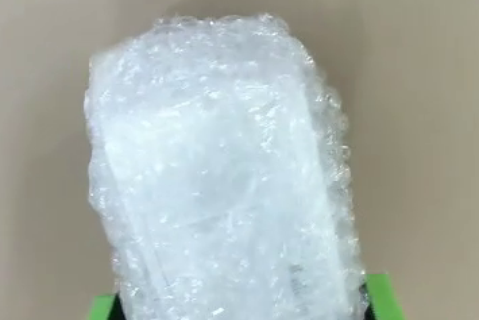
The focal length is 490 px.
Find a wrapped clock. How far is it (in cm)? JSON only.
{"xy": [223, 224], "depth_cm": 10.9}
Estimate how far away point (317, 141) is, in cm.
10.5
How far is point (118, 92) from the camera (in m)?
0.10
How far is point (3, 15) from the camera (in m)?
0.19
